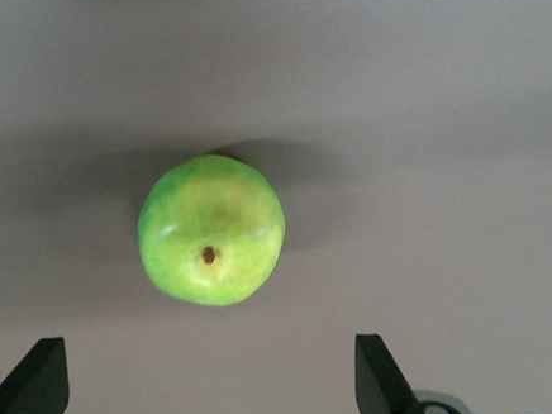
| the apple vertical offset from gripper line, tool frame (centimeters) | up by 1.6 |
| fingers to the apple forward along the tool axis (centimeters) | 9.5 |
